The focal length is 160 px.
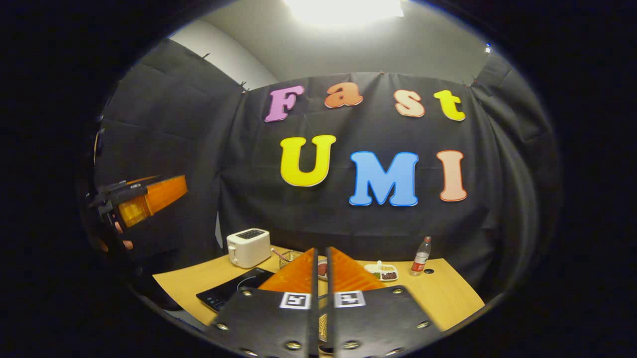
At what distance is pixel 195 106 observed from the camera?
0.838m

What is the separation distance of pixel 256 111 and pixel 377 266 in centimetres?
134.8

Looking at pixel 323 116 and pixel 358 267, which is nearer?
pixel 358 267

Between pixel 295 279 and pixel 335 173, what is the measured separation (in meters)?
0.748

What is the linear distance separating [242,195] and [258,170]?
0.231m

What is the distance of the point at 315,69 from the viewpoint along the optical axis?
71.59 inches

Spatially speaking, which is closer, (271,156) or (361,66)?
(271,156)

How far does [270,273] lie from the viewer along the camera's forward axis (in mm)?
475

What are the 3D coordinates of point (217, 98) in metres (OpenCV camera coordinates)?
(-0.885, -0.823, 0.985)

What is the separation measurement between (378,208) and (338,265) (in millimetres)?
691

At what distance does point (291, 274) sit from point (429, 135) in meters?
0.913

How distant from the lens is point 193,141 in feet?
2.919

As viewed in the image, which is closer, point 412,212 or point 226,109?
point 412,212

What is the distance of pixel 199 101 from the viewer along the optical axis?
85.2 cm

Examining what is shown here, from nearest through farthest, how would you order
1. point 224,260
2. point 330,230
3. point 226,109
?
1. point 224,260
2. point 330,230
3. point 226,109

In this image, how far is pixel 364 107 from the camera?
803 mm

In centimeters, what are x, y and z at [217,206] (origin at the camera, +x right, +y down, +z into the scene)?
(-74.9, 19.8, 98.6)

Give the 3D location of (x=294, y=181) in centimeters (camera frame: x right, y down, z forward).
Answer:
(-13.7, -0.6, 87.4)

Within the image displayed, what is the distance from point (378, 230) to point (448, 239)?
41.7 centimetres

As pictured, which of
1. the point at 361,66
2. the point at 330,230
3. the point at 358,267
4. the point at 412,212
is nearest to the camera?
the point at 358,267

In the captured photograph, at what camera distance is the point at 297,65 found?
1.726 metres

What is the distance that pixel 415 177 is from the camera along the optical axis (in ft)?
2.268

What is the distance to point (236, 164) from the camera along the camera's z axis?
100.5 centimetres
